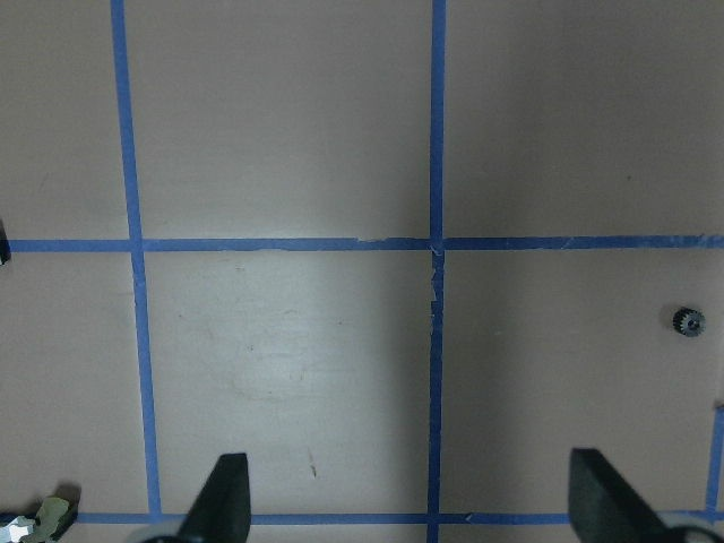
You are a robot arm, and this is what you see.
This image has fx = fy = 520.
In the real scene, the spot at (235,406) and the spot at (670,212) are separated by thirty-nine centimetres, point to point.
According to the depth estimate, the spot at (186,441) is forty-five centimetres from the camera.
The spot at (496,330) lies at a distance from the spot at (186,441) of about twenty-eight centimetres.
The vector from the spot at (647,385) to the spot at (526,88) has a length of twenty-six centimetres.
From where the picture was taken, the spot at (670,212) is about forty-one centimetres away.
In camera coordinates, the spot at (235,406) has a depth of forty-four centimetres.
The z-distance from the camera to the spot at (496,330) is forty-three centimetres.
